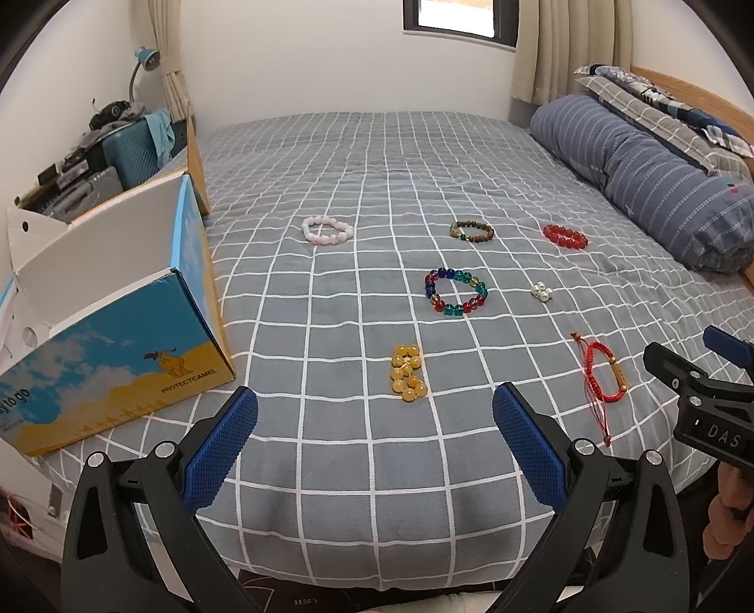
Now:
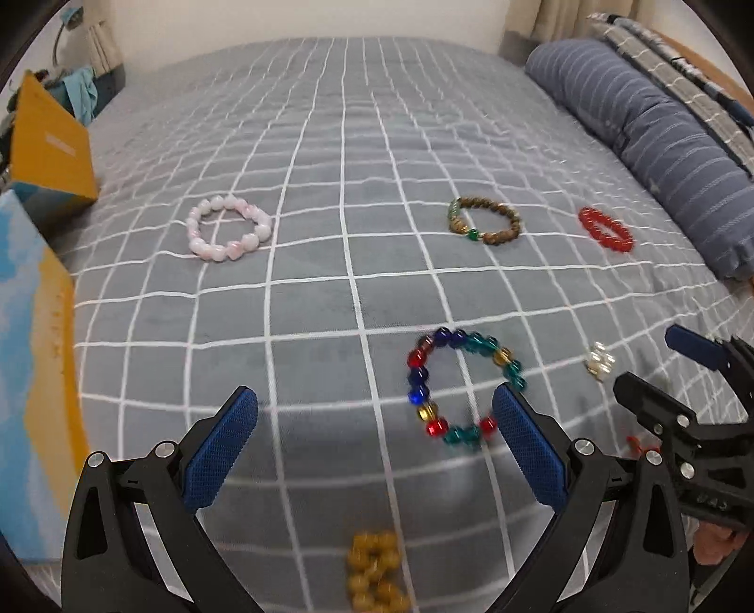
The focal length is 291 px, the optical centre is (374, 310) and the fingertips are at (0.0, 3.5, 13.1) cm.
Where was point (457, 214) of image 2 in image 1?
[455, 228]
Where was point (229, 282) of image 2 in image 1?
[333, 251]
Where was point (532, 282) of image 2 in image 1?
[497, 257]
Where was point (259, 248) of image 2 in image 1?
[347, 240]
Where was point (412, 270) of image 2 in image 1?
[428, 249]
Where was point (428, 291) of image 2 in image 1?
[436, 257]
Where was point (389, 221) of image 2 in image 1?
[417, 231]
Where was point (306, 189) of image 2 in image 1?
[370, 217]
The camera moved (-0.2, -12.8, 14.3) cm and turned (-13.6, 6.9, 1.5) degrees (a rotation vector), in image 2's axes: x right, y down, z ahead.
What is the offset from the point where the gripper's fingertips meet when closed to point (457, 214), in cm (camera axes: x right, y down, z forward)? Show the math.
Same point in image 1: (455, 228)
Lens distortion: small
With the camera's turn undone = (455, 228) rotated by (13.6, -6.9, -1.5) degrees = (421, 148)
Shift in y = 148 − 214 = -66 px
Pixels from centre = 148 − 310 = -162 px
Depth = (focal length × move down − pixels from centre × move ahead) / shift = (291 × (-12.8) − (-162) × 14.3) / (-66) = (-3724.8 − (-2316.6)) / (-66) = -1408.2 / (-66) = 21.3 cm
Right of the camera ≈ 6.5 cm
Down from the camera ≈ -7.5 cm
Offset = (right, down, depth) − fingertips = (6.5, -7.5, 21.3) − (0.0, 3.5, 13.1) = (6.5, -11.0, 8.2) cm
If I closed now, would that point be between the fingertips? no
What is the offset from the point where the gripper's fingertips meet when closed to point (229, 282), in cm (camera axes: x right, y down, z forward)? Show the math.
Same point in image 1: (333, 251)
Lens distortion: small
With the camera's turn undone = (333, 251) rotated by (13.6, -6.9, -1.5) degrees = (289, 173)
Shift in y = 173 − 282 = -109 px
Pixels from centre = 173 − 310 = -137 px
Depth = (focal length × move down − pixels from centre × move ahead) / shift = (291 × (-12.8) − (-137) × 14.3) / (-109) = (-3724.8 − (-1959.1)) / (-109) = -1765.7 / (-109) = 16.2 cm
Right of the camera ≈ -9.0 cm
Down from the camera ≈ -1.7 cm
Offset = (right, down, depth) − fingertips = (-9.0, -1.7, 16.2) − (0.0, 3.5, 13.1) = (-9.0, -5.2, 3.1) cm
If I closed now, would that point be between the fingertips? no
